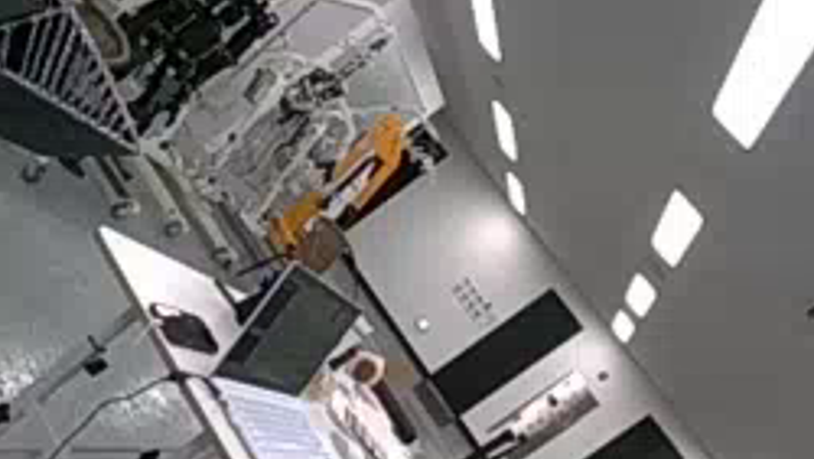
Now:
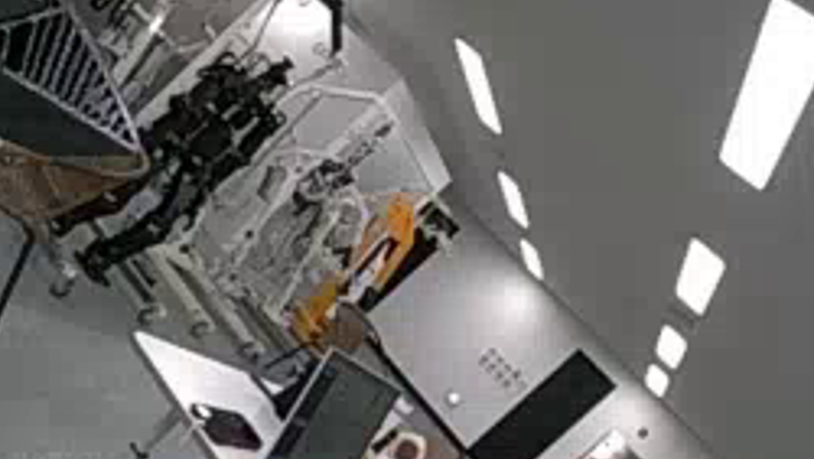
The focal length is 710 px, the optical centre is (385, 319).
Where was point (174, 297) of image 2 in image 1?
[149, 194]
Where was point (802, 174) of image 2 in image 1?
[791, 136]
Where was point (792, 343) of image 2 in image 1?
[756, 304]
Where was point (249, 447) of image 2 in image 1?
[204, 350]
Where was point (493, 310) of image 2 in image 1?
[472, 241]
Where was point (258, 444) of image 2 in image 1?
[214, 348]
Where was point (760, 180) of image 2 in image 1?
[747, 139]
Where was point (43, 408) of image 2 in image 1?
[7, 293]
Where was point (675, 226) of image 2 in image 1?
[658, 176]
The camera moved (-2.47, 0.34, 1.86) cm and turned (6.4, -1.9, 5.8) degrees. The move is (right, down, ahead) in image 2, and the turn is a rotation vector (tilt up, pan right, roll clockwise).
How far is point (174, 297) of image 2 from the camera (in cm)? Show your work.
In image 1: (149, 194)
Lens distortion: small
Corrected for the turn = (149, 194) rotated by (-6.4, 1.9, -5.8) degrees = (170, 298)
Disparity in x = 170 - 174 = -4 px, too small to triangulate
Depth by eye ~ 407.1 cm
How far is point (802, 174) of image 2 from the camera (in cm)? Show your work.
In image 1: (791, 136)
Lens distortion: small
Corrected for the turn = (791, 136) rotated by (-6.4, 1.9, -5.8) degrees = (795, 175)
Disparity in x = 795 - 802 = -7 px, too small to triangulate
Depth by eye ~ 320.8 cm
